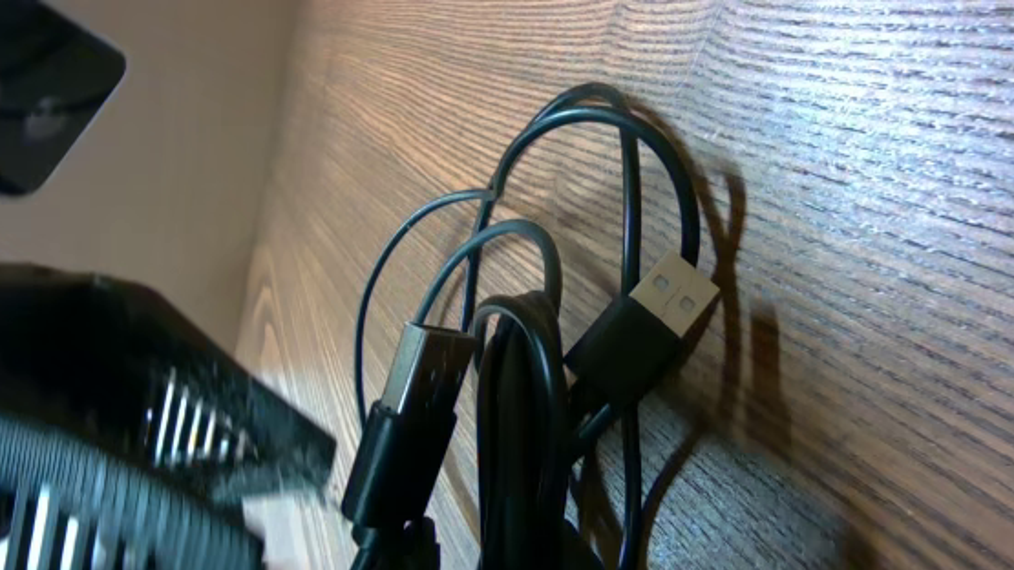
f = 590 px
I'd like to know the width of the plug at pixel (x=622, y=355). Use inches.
0.6
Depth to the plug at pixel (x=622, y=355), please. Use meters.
0.103
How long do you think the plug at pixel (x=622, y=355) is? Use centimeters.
2.8
